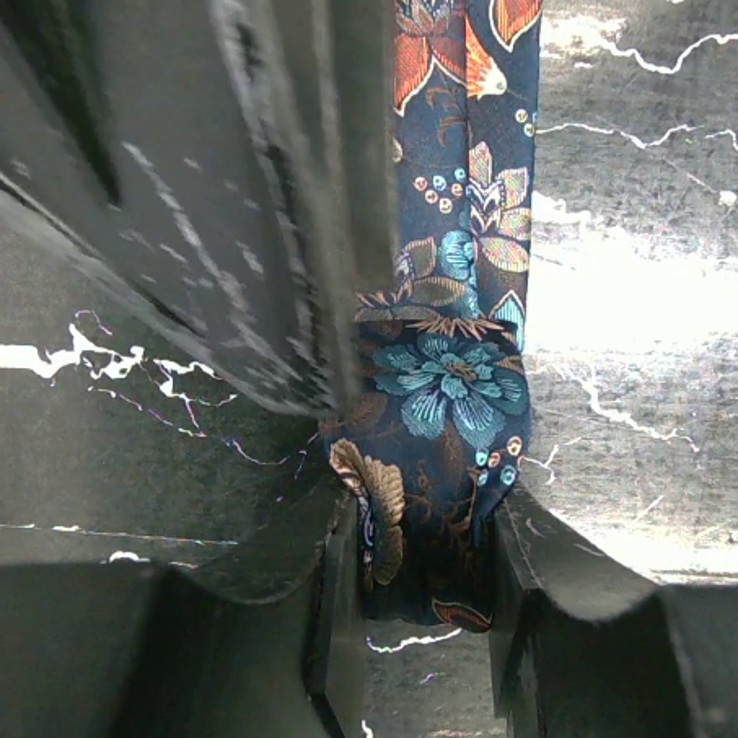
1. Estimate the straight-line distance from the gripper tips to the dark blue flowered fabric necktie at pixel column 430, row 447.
1.5 in
